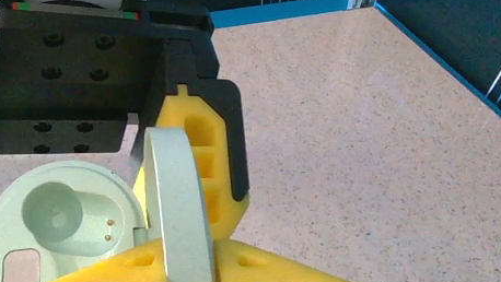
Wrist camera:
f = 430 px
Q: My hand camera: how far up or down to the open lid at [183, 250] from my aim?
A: Shift 1.6 cm up to line up.
